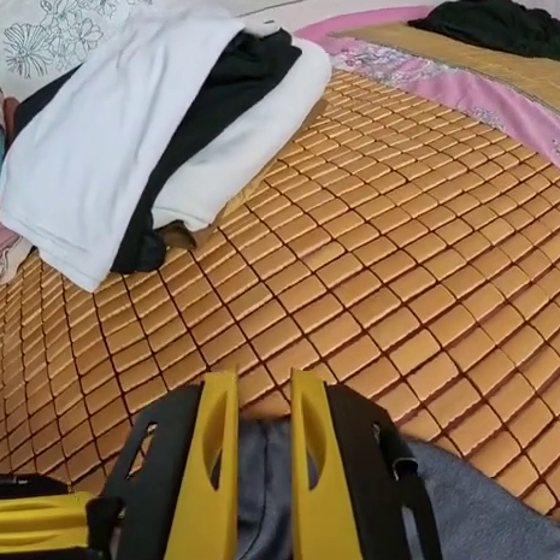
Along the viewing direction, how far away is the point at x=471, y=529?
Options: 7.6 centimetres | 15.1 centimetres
15.1 centimetres
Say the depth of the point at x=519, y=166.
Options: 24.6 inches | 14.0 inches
14.0 inches
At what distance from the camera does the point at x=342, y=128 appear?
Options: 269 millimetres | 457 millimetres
457 millimetres
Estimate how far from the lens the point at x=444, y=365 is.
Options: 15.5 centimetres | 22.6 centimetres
22.6 centimetres
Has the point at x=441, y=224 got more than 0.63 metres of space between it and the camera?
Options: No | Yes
No
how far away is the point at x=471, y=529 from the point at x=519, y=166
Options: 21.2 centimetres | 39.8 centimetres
39.8 centimetres
